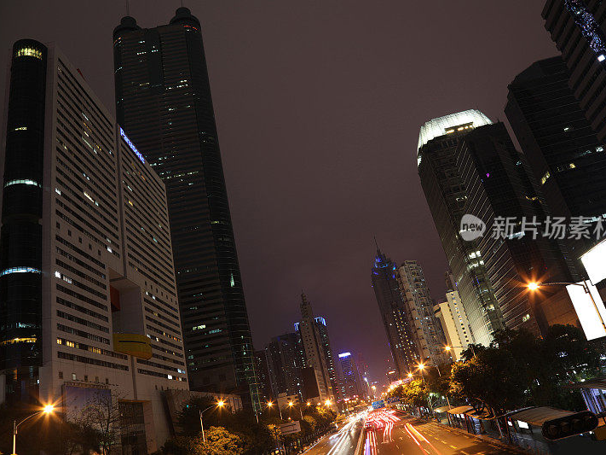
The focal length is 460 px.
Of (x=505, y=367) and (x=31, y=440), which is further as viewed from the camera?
(x=31, y=440)

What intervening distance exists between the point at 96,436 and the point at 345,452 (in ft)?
138

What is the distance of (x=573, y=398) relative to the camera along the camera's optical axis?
68372 millimetres

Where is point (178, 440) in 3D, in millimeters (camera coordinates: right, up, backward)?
(-17948, -30671, -66731)

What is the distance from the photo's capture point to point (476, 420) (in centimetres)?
6656

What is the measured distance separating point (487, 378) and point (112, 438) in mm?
62639

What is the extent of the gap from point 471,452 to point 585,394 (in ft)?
94.4

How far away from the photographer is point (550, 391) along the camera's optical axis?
69408 millimetres

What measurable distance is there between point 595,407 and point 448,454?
97.3 feet

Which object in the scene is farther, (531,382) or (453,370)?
(531,382)

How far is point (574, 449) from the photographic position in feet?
103

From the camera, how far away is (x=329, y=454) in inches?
2648

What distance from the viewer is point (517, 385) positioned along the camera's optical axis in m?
50.4

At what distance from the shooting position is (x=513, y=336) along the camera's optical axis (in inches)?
2912

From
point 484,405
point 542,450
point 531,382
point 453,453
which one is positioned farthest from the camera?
point 531,382

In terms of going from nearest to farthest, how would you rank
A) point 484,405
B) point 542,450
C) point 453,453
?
point 542,450
point 453,453
point 484,405

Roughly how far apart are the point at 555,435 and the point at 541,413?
20.7 m

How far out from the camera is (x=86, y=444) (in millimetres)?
74443

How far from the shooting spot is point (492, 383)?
49217 millimetres

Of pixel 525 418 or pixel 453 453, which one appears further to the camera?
pixel 453 453

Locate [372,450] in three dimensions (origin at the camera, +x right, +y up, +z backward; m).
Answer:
(8.82, -28.33, -58.49)

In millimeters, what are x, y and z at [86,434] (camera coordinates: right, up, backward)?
(-35450, -33955, -75889)

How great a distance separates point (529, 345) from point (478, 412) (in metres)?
22.0
